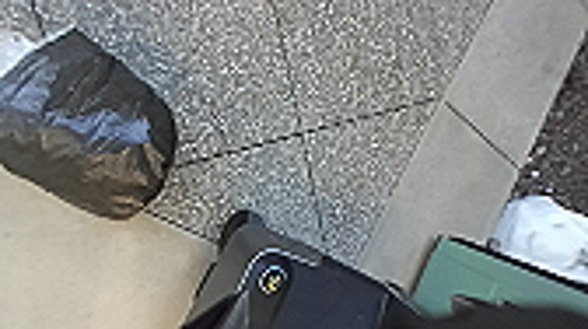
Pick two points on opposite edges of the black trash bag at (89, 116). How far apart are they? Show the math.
True size ≈ 25.9 cm
Endpoints: (50, 191), (117, 65)
Size in the image = √((117 - 50)² + (191 - 65)²) = 143 px
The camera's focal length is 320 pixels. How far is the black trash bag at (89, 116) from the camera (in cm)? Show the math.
Depth = focal length × true size / size in the image = 320 × 25.9 / 143 = 58.0 cm
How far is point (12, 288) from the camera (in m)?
0.716
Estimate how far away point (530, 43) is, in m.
1.189
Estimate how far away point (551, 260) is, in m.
1.157
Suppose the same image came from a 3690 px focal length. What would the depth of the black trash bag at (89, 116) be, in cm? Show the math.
Depth = focal length × true size / size in the image = 3690 × 25.9 / 143 = 668.3 cm
